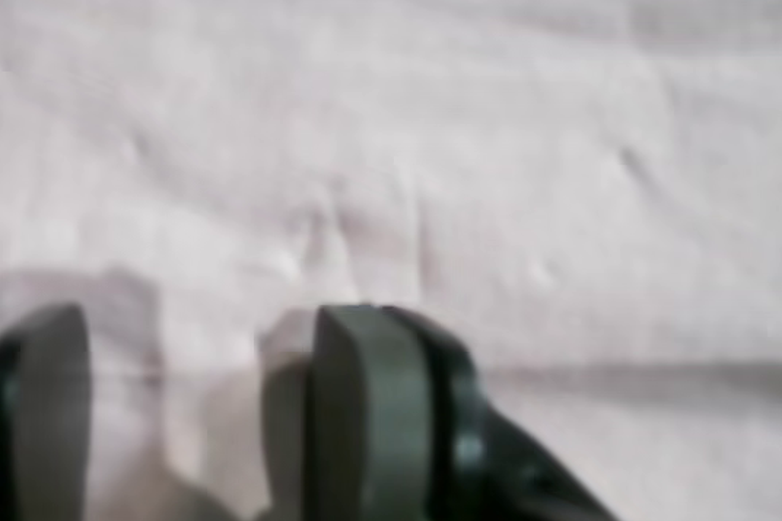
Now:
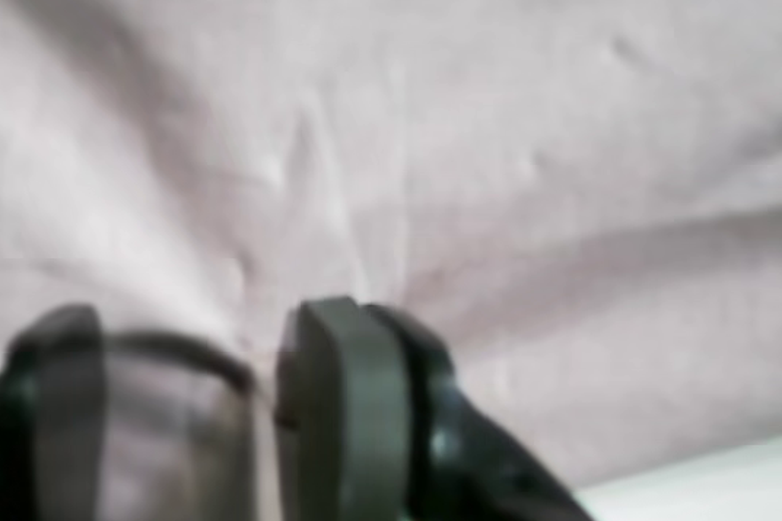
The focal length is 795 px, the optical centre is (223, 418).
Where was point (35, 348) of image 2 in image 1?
on the gripper
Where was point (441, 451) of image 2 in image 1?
on the gripper
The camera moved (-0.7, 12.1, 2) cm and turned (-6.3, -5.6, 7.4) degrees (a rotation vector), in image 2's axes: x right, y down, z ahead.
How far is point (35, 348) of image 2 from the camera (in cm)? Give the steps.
Match in image 1: it moves with the camera, so can't triangulate
Depth ≈ 9.2 cm
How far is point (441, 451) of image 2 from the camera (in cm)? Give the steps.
Match in image 1: it moves with the camera, so can't triangulate
Depth ≈ 8.3 cm
